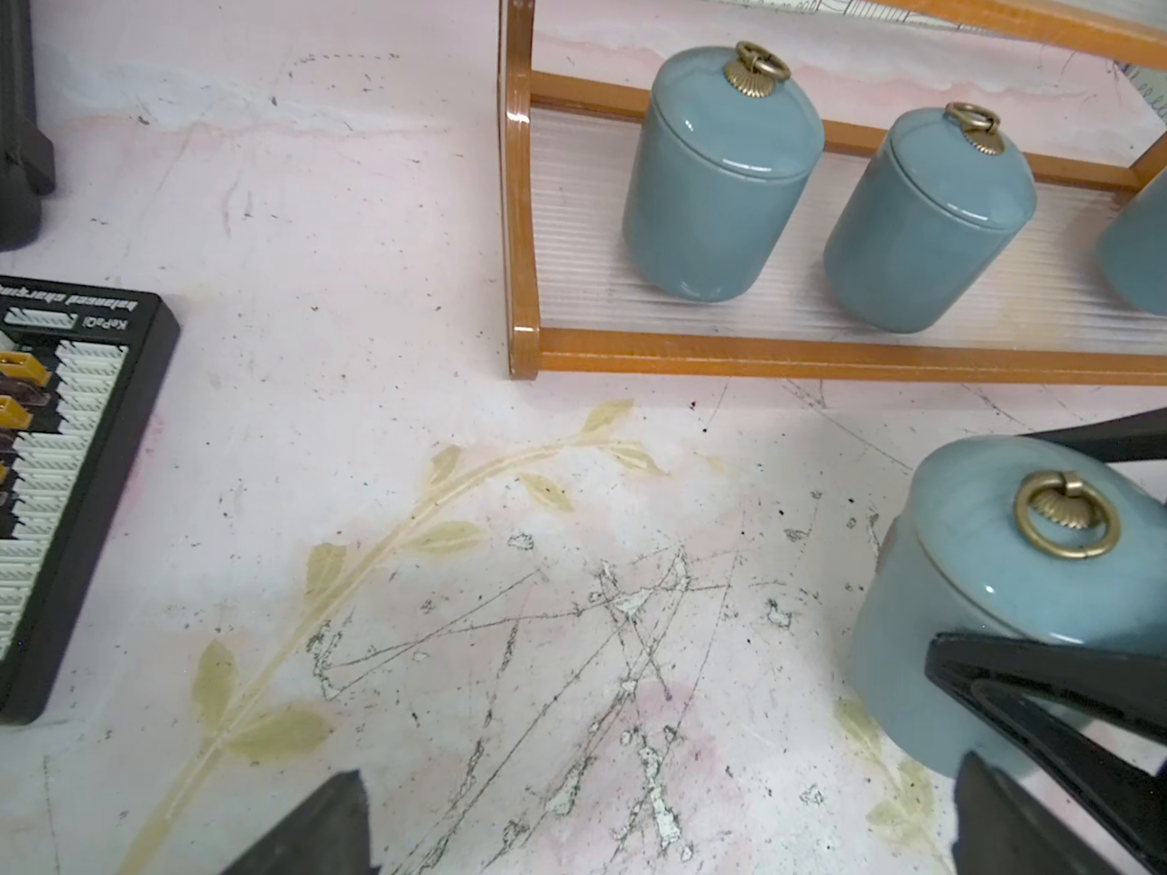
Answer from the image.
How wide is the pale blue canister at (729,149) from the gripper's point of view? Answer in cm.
7.0 cm
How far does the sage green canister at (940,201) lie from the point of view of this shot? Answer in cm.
26.3 cm
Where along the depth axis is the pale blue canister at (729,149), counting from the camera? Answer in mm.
235 mm
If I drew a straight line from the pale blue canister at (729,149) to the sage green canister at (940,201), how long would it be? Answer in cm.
9.9 cm
